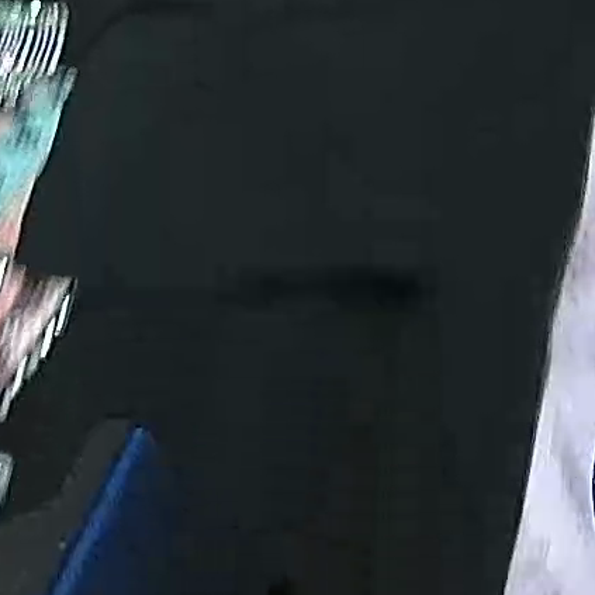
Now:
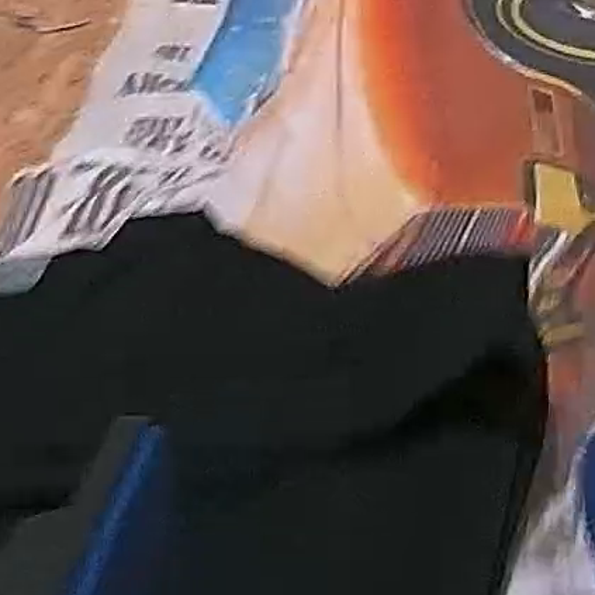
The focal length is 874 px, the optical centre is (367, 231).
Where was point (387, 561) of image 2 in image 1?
out of view
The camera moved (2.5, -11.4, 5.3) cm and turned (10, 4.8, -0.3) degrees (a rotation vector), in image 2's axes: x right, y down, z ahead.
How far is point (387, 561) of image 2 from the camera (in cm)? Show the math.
In image 1: out of view, so can't triangulate
Depth ≈ 20.8 cm
